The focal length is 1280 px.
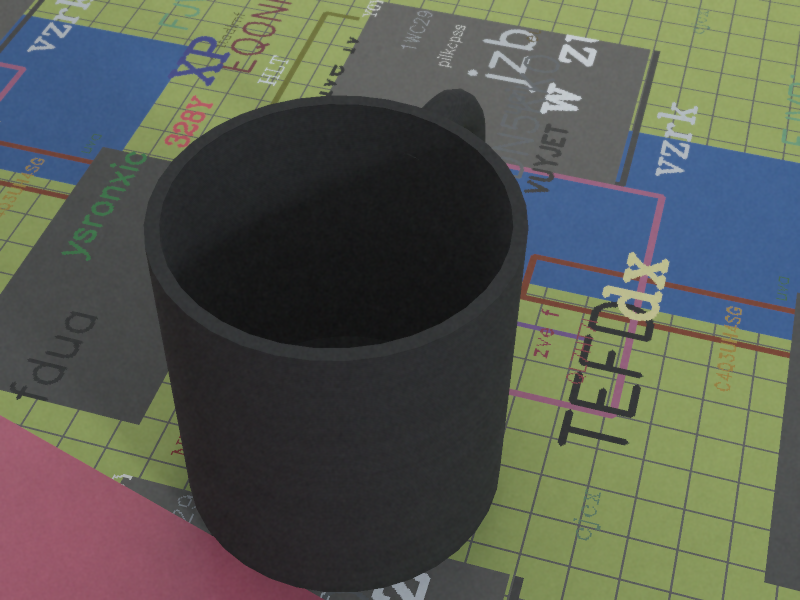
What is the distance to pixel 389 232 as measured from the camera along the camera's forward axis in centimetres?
30.4

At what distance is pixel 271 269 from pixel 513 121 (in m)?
0.124

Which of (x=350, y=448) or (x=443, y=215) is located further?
(x=443, y=215)

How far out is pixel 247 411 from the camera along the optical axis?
24.5cm

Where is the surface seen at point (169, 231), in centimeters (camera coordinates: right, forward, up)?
(-4.7, 26.3, 1.4)

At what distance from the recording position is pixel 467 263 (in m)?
0.294

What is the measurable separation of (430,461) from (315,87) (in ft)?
0.608

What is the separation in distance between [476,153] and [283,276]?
67 mm

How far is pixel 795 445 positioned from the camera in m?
0.317

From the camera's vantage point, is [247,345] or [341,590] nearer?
[247,345]

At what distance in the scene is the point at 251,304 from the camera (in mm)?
312

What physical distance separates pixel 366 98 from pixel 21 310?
0.406 feet

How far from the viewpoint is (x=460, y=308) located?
1.004ft

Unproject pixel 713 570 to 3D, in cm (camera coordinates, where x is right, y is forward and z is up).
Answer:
(7.2, 29.3, -6.2)

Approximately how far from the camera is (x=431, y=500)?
0.271 metres

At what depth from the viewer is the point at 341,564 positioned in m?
0.279

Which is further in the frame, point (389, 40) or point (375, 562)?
point (389, 40)
